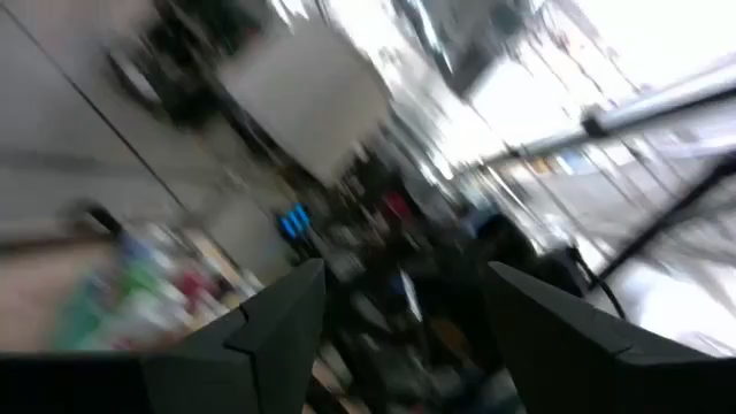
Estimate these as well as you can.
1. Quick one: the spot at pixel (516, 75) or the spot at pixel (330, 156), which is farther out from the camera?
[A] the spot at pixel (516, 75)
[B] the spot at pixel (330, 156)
[A] the spot at pixel (516, 75)
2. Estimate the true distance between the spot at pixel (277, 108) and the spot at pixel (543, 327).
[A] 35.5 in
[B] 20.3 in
[B] 20.3 in
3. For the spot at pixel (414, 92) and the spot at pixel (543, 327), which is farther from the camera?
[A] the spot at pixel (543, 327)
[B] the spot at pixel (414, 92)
[B] the spot at pixel (414, 92)
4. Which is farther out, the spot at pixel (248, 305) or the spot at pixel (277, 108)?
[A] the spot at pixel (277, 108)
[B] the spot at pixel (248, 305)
[A] the spot at pixel (277, 108)
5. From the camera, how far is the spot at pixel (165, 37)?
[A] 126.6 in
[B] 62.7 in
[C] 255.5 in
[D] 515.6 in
[A] 126.6 in
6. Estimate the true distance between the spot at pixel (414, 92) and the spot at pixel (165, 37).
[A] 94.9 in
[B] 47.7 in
[A] 94.9 in
